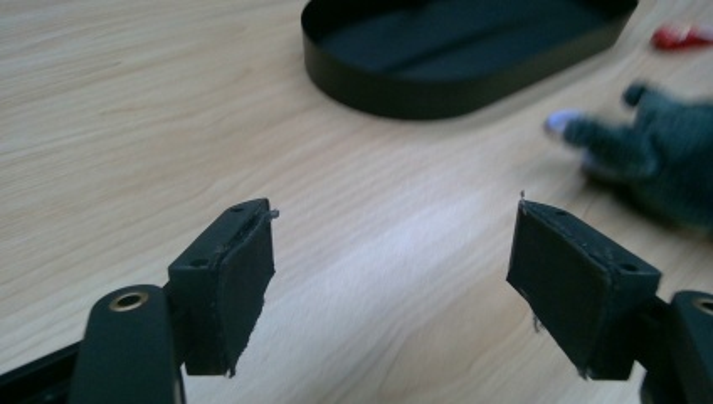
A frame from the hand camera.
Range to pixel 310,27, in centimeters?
Roughly 27.2 centimeters.
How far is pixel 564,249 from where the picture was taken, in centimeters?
Roughly 7.9 centimeters.
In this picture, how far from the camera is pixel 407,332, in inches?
Roughly 5.7 inches.
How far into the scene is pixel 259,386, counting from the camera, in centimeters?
Roughly 12.9 centimeters.
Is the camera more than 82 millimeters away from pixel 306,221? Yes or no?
Yes.
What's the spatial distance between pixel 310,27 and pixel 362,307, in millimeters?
Roughly 215 millimeters.
